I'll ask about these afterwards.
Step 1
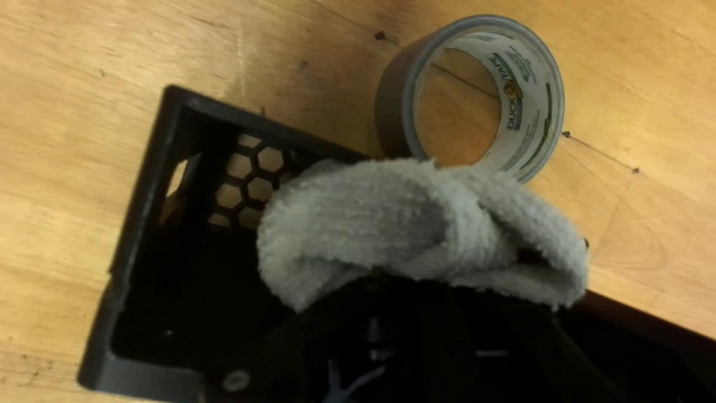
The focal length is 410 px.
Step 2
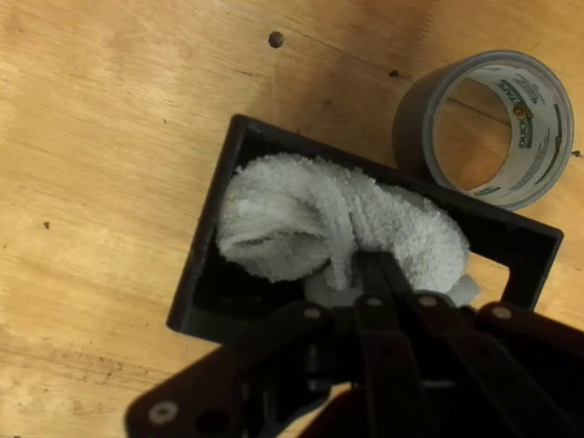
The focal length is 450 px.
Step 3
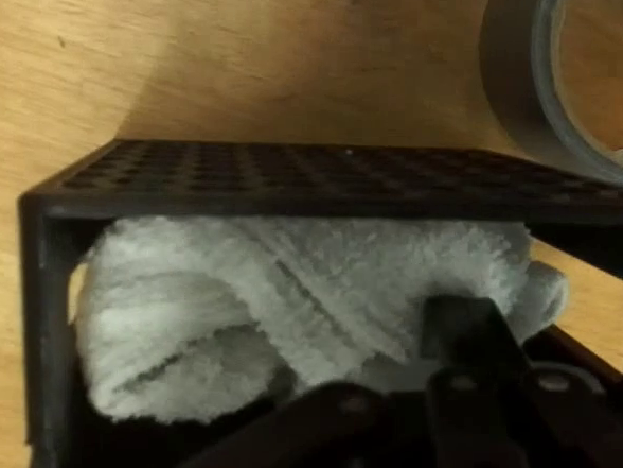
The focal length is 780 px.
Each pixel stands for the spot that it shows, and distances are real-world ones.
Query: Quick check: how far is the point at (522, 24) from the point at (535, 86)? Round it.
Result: 2 cm
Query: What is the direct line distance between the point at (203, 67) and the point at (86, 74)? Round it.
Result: 4 cm
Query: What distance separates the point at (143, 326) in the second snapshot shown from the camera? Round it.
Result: 29 cm
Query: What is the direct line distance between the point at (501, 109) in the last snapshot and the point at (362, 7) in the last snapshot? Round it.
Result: 6 cm
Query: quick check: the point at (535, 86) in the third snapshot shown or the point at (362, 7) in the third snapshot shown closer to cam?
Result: the point at (535, 86) in the third snapshot shown
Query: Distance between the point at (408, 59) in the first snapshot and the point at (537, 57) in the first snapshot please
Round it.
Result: 7 cm
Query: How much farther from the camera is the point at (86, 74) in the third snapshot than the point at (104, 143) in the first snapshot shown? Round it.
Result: 5 cm
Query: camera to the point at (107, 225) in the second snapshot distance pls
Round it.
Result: 28 cm
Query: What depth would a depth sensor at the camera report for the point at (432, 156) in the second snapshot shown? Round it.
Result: 25 cm
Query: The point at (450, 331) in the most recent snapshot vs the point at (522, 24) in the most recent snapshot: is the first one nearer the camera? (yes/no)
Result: yes
